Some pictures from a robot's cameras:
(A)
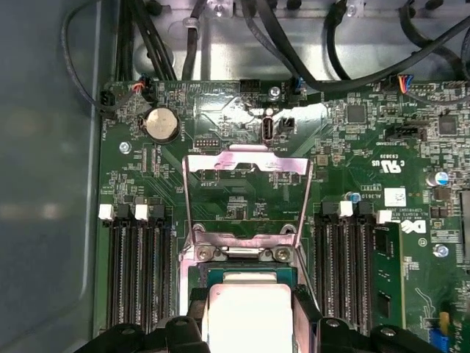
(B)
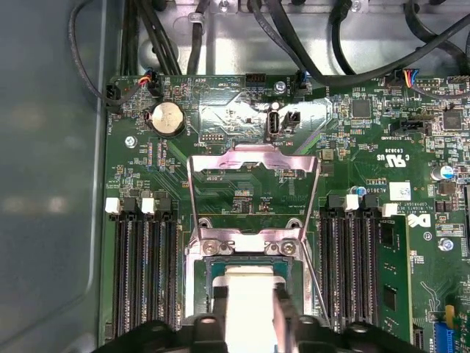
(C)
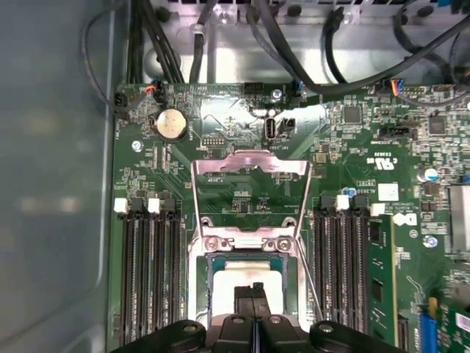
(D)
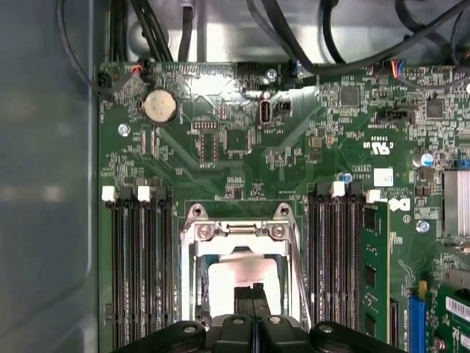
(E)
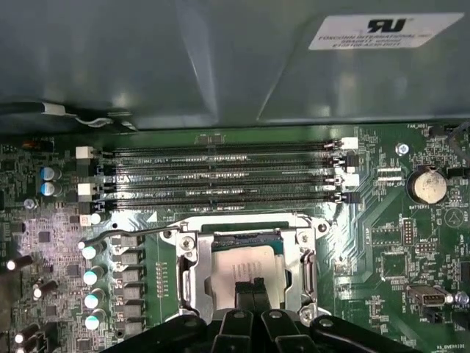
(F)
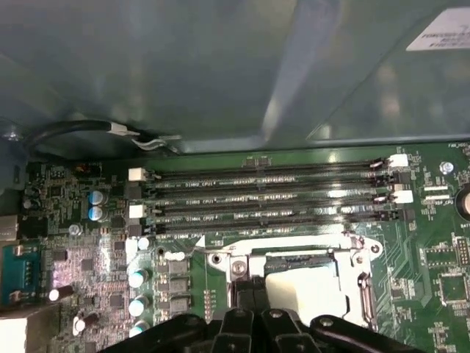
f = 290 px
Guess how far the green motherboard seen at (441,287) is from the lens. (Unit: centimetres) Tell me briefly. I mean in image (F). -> That's 17.1 centimeters.
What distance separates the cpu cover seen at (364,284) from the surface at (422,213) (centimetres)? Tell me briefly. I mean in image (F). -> Around 5.8 centimeters, point to point.
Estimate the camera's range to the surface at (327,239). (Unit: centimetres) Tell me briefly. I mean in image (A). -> Somewhere near 17.4 centimeters.
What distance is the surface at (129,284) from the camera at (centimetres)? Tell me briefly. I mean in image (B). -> Its depth is about 17.4 centimeters.
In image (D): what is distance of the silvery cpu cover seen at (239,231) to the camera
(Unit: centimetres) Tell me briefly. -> It's 18.2 centimeters away.
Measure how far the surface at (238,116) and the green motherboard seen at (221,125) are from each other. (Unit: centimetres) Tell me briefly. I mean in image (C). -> Straight line: 1.3 centimeters.
